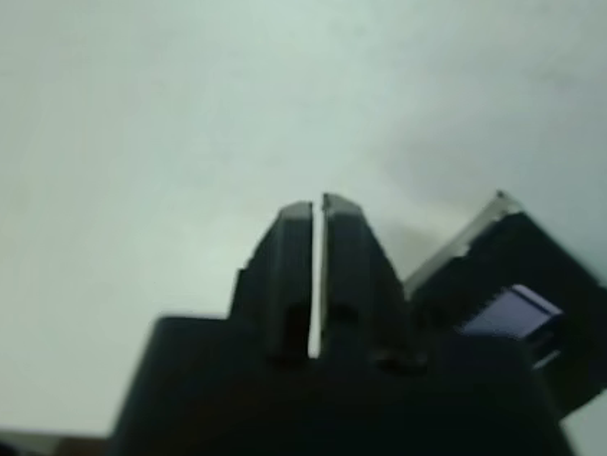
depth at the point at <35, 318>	22 cm
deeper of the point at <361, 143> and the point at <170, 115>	the point at <170, 115>
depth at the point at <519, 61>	13 cm
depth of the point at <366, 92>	14 cm
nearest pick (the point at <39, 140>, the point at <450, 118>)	the point at <450, 118>
